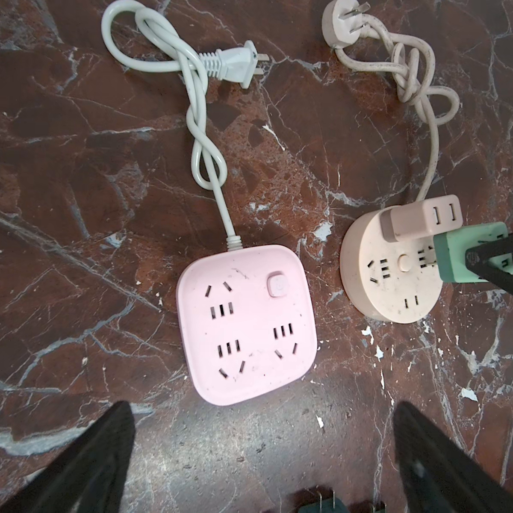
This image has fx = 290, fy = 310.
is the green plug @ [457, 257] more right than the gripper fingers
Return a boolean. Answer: true
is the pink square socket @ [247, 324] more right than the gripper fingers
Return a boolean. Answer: false
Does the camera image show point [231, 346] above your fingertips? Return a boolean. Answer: true
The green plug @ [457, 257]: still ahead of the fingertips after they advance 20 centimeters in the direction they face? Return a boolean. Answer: false
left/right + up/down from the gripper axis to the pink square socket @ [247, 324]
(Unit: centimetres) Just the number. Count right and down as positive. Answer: -1.1, 4.6
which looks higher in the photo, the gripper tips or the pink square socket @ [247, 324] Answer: the pink square socket @ [247, 324]
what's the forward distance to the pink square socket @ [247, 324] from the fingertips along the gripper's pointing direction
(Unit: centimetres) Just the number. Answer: 10.2
